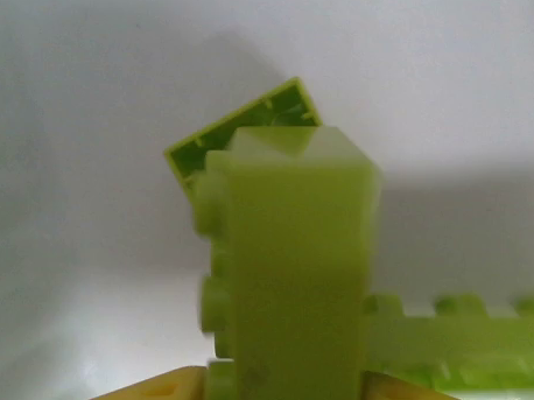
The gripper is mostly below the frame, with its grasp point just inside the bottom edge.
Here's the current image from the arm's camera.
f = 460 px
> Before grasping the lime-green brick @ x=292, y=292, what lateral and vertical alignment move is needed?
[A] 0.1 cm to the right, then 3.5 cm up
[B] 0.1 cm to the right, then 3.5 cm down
A
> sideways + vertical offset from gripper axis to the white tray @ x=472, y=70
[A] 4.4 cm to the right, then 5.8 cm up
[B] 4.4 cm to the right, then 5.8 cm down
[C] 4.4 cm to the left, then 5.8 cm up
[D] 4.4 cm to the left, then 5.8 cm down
A
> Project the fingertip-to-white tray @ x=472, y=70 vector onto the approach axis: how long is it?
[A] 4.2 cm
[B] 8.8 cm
A
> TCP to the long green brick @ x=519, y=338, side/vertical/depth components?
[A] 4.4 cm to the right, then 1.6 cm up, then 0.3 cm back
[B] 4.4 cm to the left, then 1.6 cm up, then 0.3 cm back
A
